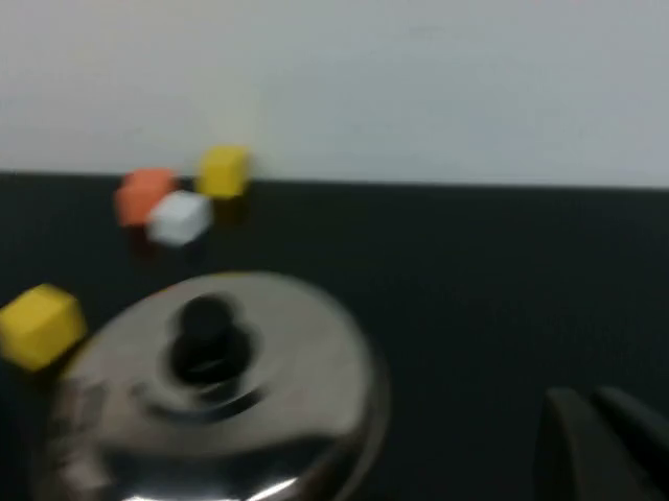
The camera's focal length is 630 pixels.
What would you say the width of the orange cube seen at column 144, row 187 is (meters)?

0.04 meters.

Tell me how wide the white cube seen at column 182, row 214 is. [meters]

0.05 meters.

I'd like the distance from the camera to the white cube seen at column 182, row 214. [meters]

0.53 meters.

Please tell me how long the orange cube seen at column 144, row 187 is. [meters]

0.06 meters.

